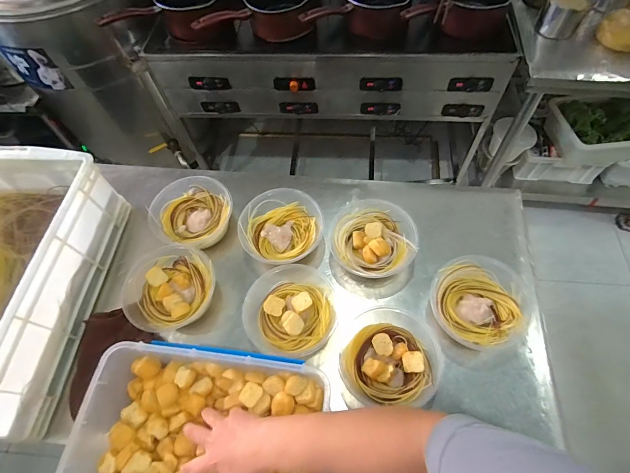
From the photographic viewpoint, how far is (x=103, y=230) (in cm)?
75.6

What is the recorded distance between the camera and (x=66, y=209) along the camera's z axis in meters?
0.657

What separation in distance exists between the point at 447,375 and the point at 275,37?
3.679ft

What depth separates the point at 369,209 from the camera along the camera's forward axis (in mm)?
735

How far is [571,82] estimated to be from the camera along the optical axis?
96.3cm

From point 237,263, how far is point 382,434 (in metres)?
0.476

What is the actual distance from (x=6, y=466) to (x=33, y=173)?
123.3 cm

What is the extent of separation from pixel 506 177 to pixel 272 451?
1.524 m

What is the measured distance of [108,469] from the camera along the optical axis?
543mm

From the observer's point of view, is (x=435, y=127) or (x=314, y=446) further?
(x=435, y=127)

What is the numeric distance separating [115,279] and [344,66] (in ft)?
3.132

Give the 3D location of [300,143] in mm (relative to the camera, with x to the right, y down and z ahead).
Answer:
(-78, -505, 1923)

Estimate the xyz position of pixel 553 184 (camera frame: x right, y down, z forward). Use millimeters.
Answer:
(1059, -231, 1524)

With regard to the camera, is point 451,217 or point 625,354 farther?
point 625,354

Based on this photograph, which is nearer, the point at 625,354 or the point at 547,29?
the point at 547,29

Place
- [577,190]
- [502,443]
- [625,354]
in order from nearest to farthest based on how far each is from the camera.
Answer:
[502,443], [625,354], [577,190]

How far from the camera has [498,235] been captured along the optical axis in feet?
2.403

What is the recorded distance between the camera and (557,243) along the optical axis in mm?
1508

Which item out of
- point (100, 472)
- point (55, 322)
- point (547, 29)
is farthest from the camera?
point (547, 29)

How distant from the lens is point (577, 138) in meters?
1.303

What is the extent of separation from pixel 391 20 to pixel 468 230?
2.603ft

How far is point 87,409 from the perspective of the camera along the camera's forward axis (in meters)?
0.536

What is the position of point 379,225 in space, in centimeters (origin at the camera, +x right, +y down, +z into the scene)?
(13.2, -2.3, 71.8)
